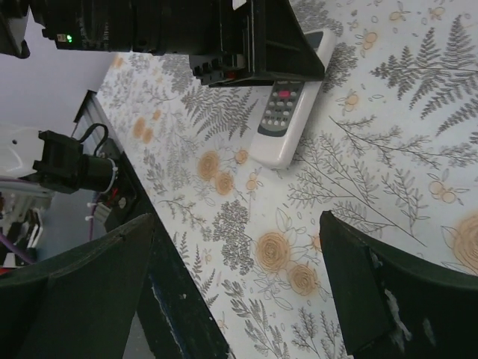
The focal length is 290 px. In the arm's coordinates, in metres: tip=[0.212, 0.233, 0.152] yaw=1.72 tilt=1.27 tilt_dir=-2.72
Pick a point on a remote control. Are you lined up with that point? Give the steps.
Remote control: pixel (291, 100)
Where the gripper would land if lowered vertically: (345, 241)
Offset right in the picture: about -0.019 m
Offset up in the picture: about 0.123 m
Picture right, in the arm's axes = (cos(yaw), sin(yaw)) = (cos(1.72), sin(1.72)) = (-0.149, 0.989)
Picture up, in the arm's axes = (-sin(yaw), cos(yaw)) = (-0.989, -0.149)
Move = offset right * picture right + offset up * picture up = -0.019 * (-0.149, 0.989) + 0.123 * (-0.989, -0.149) = (-0.119, -0.037) m
Goal = tip + move = (0.212, 0.233) + (-0.119, -0.037) = (0.093, 0.196) m
Length of the move = sqrt((-0.119)^2 + (-0.037)^2) = 0.125 m
Lined up (within 0.02 m)? 0.125 >= 0.02, so no
